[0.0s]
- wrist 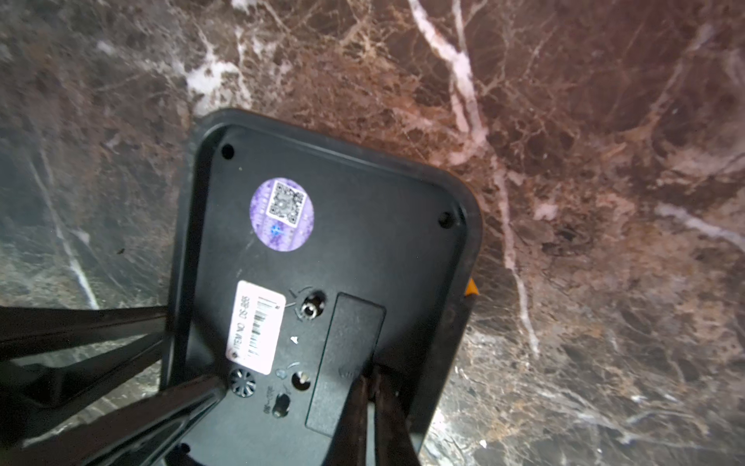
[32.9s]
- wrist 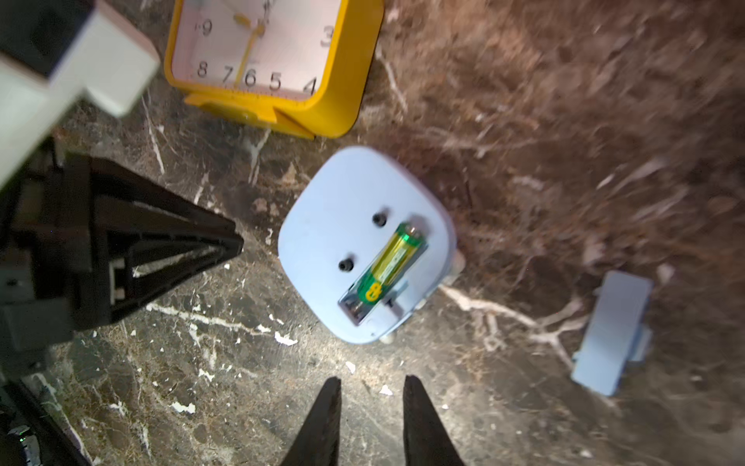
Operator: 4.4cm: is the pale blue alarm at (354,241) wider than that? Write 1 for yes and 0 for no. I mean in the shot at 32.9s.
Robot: 1
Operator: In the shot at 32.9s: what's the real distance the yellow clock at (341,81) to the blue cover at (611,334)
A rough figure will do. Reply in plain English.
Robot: Around 20cm.
